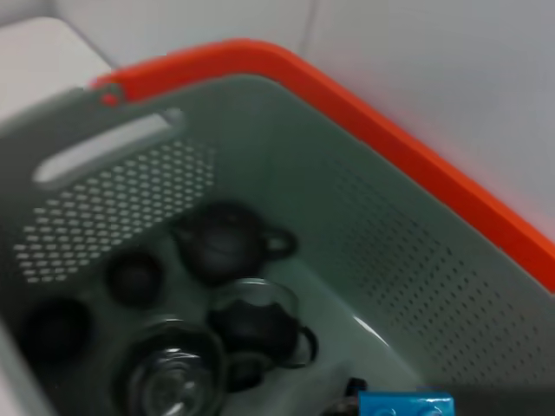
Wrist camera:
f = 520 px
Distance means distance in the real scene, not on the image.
1. What distance separates the spot at (461, 322) from the spot at (29, 27)?
597 millimeters.
2. Does the spot at (262, 95) fall at a range of less than 900 millimeters from the camera? (Y/N)
Y.
3. between the spot at (3, 55) and the spot at (218, 48) which is further from camera
The spot at (3, 55).
4. Guess how far the spot at (461, 322) is from the lens.
380 millimeters.
5. The spot at (29, 27) and the spot at (476, 336): which of them is farther from the lens?
The spot at (29, 27).
6. How long would a straight line from the spot at (476, 336) to the spot at (218, 48) be?
276 millimeters.
